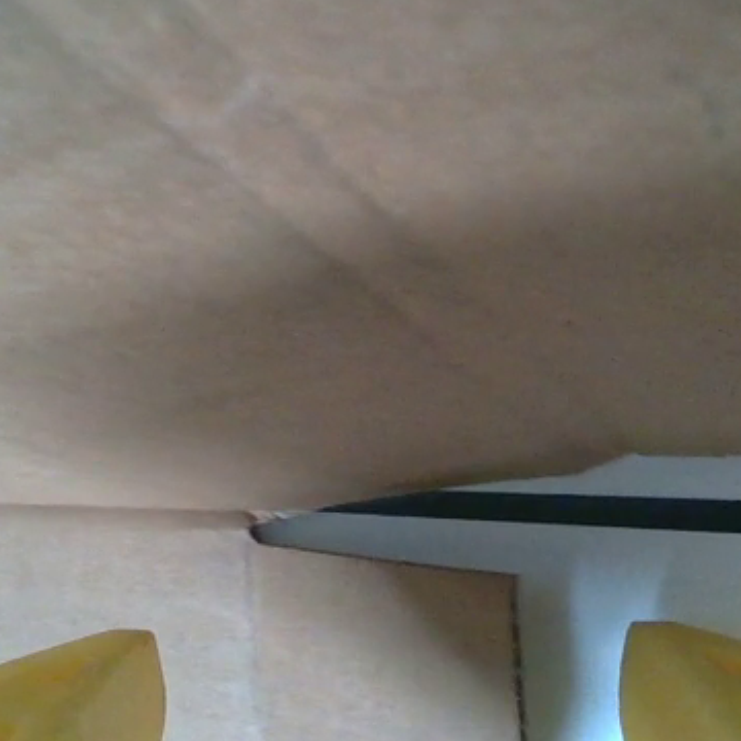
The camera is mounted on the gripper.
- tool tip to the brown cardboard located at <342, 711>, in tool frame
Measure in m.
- left: 0.007 meters, down: 0.030 meters, forward: 0.020 meters
